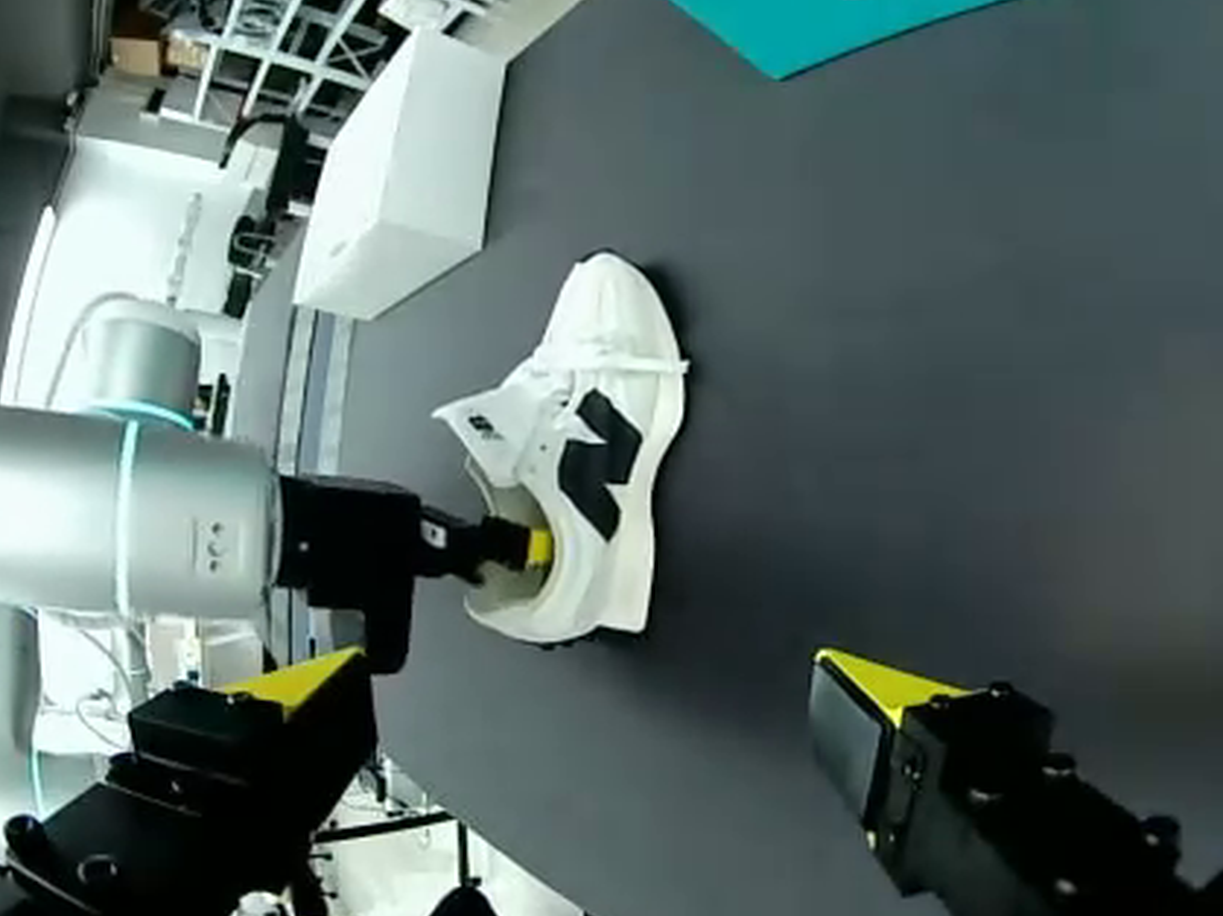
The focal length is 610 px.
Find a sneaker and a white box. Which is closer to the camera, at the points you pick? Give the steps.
Sneaker: pixel (567, 441), depth ≈ 40.3 cm
White box: pixel (398, 214), depth ≈ 62.2 cm
Comparison: 40.3 < 62.2
Closer to the camera: sneaker
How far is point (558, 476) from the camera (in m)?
0.396
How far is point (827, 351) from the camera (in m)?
0.350
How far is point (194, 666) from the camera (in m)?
3.657
